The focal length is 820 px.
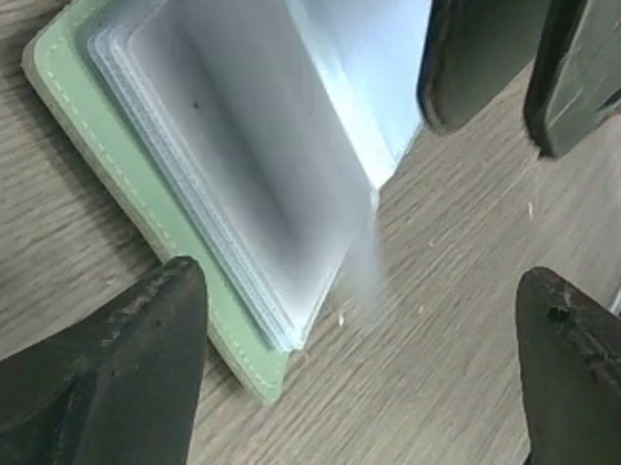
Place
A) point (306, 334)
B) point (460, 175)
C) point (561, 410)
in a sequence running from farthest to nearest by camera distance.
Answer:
point (460, 175), point (306, 334), point (561, 410)

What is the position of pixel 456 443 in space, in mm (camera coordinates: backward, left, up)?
(-308, -55, -78)

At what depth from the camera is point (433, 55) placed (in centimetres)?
18.2

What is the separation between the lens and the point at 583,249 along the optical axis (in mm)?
436

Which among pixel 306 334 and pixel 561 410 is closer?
pixel 561 410

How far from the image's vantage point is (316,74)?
0.216 metres

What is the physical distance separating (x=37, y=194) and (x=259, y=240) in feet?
0.173

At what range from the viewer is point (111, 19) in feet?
0.531

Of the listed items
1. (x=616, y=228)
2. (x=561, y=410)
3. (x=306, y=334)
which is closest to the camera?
(x=561, y=410)

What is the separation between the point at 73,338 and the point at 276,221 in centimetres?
9.6

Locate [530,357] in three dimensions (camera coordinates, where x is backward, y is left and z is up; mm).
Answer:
(-132, -36, -20)

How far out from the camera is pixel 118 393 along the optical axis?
99mm

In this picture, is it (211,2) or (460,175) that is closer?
(211,2)

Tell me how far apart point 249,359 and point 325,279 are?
32mm

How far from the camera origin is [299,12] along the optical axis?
212mm

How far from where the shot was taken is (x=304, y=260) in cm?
21.0

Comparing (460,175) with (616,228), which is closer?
(460,175)

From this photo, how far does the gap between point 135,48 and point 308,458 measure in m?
0.126

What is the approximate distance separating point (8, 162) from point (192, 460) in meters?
0.082

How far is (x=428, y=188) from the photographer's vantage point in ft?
0.953

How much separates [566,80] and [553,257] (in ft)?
0.821

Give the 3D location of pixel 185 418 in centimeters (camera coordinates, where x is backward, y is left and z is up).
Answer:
(-13.3, 1.9, -2.9)

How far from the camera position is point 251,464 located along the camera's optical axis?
0.699ft
